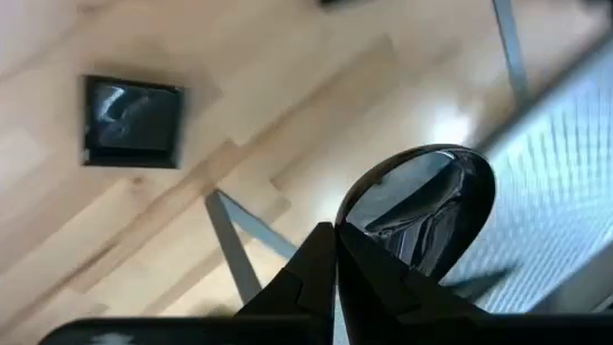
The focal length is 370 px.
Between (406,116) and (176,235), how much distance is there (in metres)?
0.243

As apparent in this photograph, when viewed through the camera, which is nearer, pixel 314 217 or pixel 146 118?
pixel 146 118

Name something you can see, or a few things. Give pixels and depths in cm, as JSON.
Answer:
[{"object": "teardrop plate", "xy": [422, 205], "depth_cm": 13.2}]

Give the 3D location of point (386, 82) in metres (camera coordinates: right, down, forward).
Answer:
(0.072, -0.080, 0.327)

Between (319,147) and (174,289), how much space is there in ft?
0.638

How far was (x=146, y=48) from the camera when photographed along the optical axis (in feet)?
0.770

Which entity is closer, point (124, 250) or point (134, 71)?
point (134, 71)

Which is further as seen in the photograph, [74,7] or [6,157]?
[6,157]

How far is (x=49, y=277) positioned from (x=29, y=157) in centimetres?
10.8

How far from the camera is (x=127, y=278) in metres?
0.318

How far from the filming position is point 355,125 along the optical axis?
337 millimetres

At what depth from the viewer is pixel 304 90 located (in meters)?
0.298

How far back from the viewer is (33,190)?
249mm

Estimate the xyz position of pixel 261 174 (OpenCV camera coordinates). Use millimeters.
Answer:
(-40, 2, 321)

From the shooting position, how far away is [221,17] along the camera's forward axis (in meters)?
0.244

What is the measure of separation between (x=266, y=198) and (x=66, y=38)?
0.627 ft

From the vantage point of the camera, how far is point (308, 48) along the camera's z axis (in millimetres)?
280

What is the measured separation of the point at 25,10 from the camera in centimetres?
20.1
